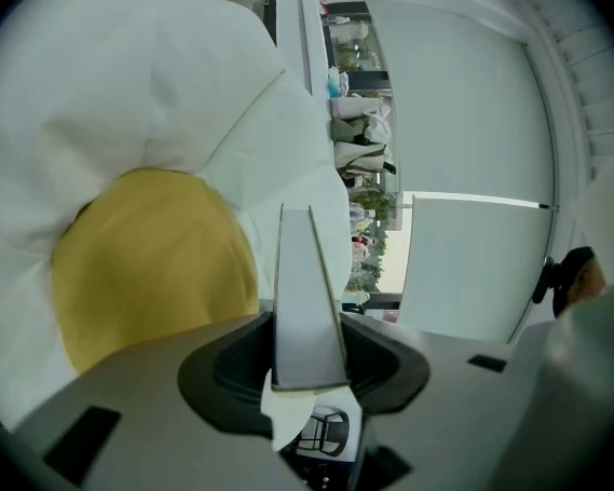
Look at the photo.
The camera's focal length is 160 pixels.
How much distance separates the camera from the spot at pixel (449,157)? 77.2 cm.
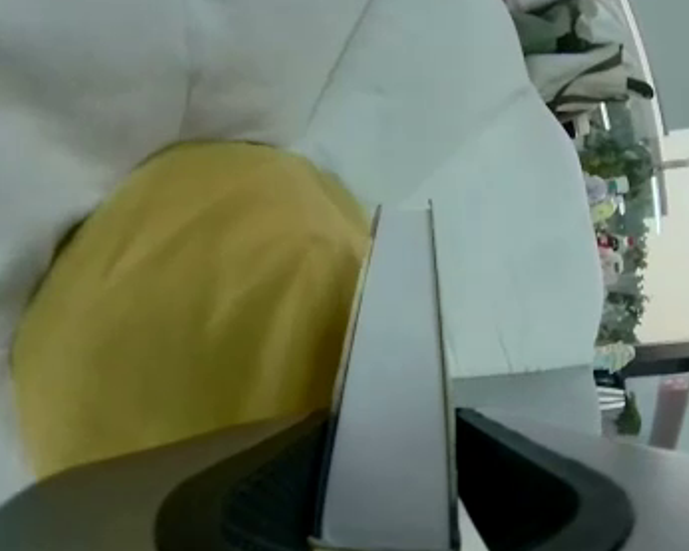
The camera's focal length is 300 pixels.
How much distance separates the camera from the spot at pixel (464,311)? 35.9 cm.
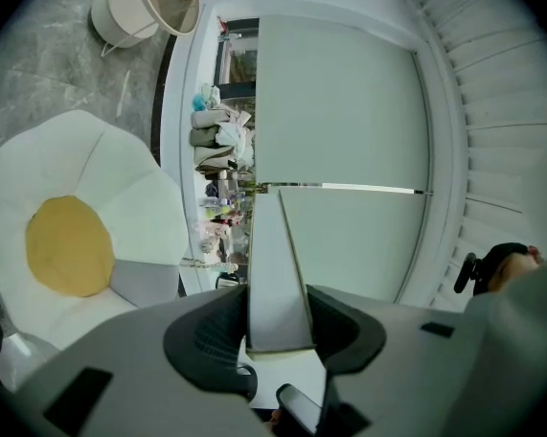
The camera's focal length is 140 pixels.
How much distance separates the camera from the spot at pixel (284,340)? 7.7 cm.
